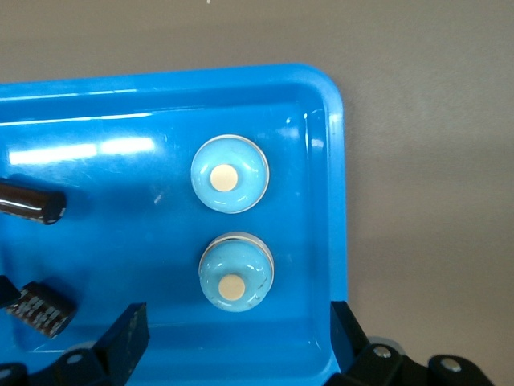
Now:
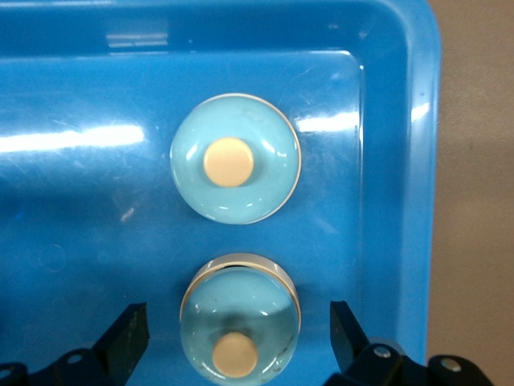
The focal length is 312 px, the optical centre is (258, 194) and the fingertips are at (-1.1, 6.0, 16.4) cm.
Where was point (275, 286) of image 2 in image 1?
[256, 250]
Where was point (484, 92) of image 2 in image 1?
[383, 126]
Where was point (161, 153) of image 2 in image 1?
[183, 169]
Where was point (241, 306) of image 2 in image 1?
[236, 261]
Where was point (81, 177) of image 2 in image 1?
[131, 182]
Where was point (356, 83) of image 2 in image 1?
[302, 124]
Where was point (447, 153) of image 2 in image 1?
[363, 164]
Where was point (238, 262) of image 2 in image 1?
[233, 236]
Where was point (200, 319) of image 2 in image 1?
[211, 269]
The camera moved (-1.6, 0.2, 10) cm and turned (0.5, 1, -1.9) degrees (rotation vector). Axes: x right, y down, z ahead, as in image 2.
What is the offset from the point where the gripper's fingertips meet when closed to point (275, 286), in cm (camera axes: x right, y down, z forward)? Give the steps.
Match in image 1: (256, 250)
Lens distortion: small
Corrected for the turn = (256, 250) rotated by (-0.5, -1, 1.9) degrees = (249, 253)
Parallax in y = 253 - 286 = -33 px
Pixels from centre = 253 - 194 = 59 px
Depth = (focal length * move down - pixels from centre * move ahead) / parallax = (312 * 0.2 - 59 * 10) / (-33) = (62.4 - 590) / (-33) = -527.6 / (-33) = 16.0 cm
Right of the camera = (x - centre x) * depth / focal length = (275 - 258) * 16.0 / 312 = 0.9 cm
Down from the camera = (y - centre y) * depth / focal length = (286 - 194) * 16.0 / 312 = 4.7 cm
Offset = (right, down, depth) - fingertips = (0.9, 4.7, 16.0) - (-1.1, 6.0, 16.4) = (2.0, -1.3, -0.4) cm
Between the fingers? maybe
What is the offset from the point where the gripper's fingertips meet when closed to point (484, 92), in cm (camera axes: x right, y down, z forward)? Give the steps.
Match in image 1: (383, 126)
Lens distortion: small
Corrected for the turn = (383, 126) rotated by (-0.5, -1, 1.9) degrees = (379, 133)
Parallax in x = 379 - 484 = -105 px
Pixels from centre = 379 - 258 = 121 px
Depth = (focal length * move right - pixels from centre * move ahead) / parallax = (312 * (-1.6) - 121 * 10) / (-105) = (-499.2 - 1210) / (-105) = -1709.2 / (-105) = 16.3 cm
Right of the camera ≈ 12.0 cm
Down from the camera ≈ -5.4 cm
Offset = (right, down, depth) - fingertips = (12.0, -5.4, 16.3) - (-1.1, 6.0, 16.4) = (13.1, -11.4, -0.1) cm
Between the fingers? no
